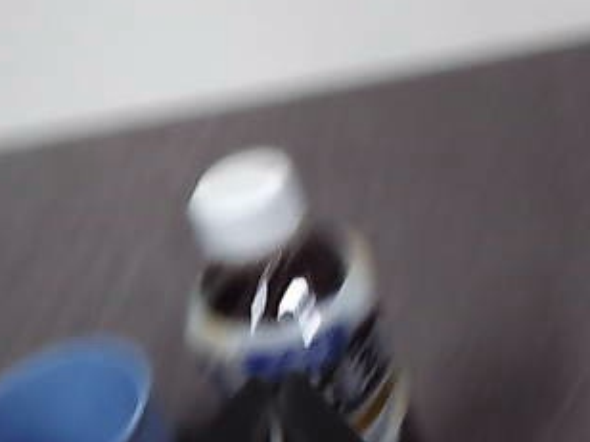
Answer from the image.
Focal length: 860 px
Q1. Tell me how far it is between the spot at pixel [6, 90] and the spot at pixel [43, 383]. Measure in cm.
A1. 49.9 cm

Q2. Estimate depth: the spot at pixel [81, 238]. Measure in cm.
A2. 65.0 cm

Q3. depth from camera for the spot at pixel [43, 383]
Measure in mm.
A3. 368 mm

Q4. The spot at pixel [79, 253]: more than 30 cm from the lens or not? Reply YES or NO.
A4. YES

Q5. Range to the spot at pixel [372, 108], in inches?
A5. 27.4 in

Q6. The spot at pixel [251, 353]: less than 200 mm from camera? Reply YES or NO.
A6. NO

